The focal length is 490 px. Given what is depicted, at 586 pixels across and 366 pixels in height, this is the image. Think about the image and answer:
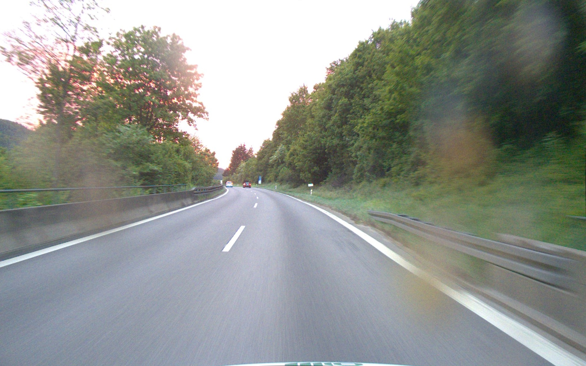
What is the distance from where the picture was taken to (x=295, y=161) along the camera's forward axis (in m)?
70.6

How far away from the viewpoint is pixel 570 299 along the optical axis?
5233mm

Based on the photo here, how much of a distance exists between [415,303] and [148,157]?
33248mm

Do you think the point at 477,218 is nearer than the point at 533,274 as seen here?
No

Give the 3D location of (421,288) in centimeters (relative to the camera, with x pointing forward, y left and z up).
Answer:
(748, -188, -157)

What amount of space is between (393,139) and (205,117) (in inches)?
699

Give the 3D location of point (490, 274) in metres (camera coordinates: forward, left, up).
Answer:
(7.38, -2.89, -1.35)

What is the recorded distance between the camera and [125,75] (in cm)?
4165

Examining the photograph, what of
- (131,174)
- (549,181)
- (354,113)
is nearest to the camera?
(549,181)

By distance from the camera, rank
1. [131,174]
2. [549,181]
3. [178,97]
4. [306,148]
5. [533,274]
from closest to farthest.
1. [533,274]
2. [549,181]
3. [131,174]
4. [178,97]
5. [306,148]

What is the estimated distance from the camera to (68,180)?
29.8 metres

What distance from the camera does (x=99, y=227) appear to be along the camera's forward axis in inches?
571

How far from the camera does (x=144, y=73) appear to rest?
134 feet

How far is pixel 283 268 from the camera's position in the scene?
356 inches

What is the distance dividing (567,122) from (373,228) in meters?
13.0

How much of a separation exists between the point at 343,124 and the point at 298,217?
110 feet

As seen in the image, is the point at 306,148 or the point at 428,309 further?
the point at 306,148

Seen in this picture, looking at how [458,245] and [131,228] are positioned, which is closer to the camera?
[458,245]

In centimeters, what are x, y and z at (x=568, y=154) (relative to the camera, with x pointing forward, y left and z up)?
(2092, -1147, 105)

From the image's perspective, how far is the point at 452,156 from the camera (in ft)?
84.0

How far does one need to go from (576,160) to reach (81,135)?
102 feet

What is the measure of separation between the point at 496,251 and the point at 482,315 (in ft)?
5.28

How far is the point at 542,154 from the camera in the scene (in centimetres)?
2186
